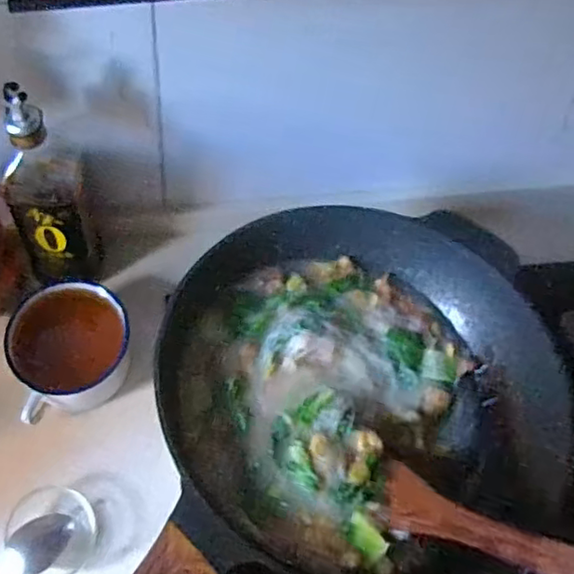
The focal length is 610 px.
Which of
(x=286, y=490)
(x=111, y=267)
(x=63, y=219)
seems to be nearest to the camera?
(x=286, y=490)

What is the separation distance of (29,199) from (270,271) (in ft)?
0.88

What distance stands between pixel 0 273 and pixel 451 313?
1.611 ft

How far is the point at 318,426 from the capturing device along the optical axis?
1.841ft

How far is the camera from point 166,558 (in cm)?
44.3

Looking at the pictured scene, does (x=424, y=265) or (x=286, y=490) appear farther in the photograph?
(x=424, y=265)

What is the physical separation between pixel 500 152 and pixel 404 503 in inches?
20.55

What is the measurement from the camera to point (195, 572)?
44.4cm

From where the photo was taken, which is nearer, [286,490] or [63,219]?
[286,490]

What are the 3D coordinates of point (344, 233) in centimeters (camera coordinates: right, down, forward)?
(5.5, -5.8, 66.6)

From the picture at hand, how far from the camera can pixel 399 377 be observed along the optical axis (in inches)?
24.68

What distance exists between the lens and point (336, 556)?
50.8cm

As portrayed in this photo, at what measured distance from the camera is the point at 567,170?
87.7cm

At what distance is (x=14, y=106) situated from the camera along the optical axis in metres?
0.50

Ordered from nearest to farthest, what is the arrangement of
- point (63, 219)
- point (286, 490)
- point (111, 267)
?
point (286, 490) → point (63, 219) → point (111, 267)

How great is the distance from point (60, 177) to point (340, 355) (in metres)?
0.34

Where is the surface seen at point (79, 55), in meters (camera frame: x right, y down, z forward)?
(-0.191, -0.214, 0.521)

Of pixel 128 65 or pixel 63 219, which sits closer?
pixel 128 65

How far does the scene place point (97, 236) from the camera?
2.243 feet

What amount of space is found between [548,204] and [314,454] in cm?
55.2

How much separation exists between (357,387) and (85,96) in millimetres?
387

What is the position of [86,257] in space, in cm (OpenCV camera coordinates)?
(-23.8, -3.6, 68.4)

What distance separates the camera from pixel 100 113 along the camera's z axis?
0.59m
